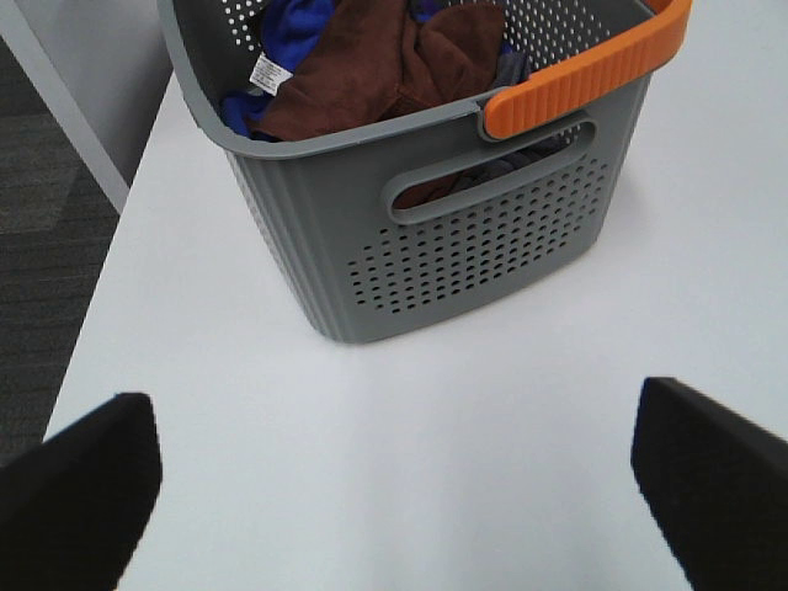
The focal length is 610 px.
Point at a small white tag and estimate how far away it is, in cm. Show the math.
Location: (267, 73)
Edges: (258, 89), (276, 64)
Span in pixels = sqrt((276 - 258)**2 + (89 - 64)**2) = 31 px
Actual span ~ 2.9 cm
Depth = focal length * actual span / span in pixels = 610 * 2.9 / 31 = 57.1 cm
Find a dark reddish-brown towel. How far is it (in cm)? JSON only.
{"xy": [382, 60], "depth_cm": 48.2}
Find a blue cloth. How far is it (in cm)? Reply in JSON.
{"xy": [289, 26], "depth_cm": 56.4}
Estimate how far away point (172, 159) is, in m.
0.574
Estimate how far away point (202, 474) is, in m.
0.382
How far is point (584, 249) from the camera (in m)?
0.443
